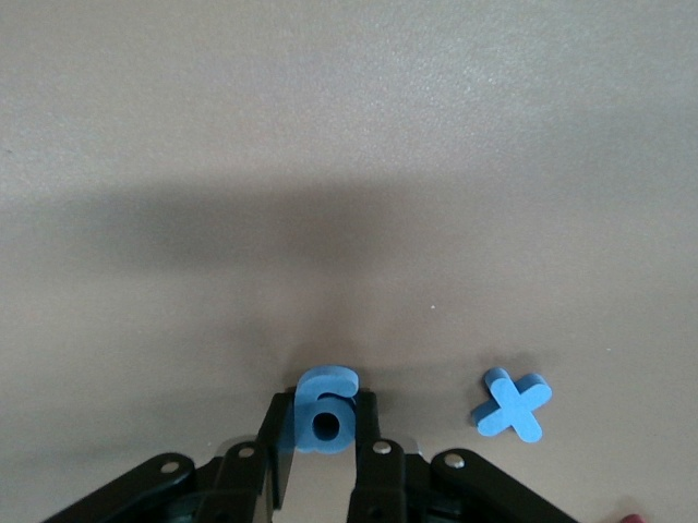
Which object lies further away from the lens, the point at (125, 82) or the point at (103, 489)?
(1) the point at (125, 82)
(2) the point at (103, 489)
(1) the point at (125, 82)
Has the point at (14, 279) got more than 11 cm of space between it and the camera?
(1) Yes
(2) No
(1) Yes
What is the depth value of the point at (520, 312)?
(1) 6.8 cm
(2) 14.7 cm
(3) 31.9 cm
(2) 14.7 cm
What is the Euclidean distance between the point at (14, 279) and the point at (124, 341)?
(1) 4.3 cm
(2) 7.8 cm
(1) 4.3 cm
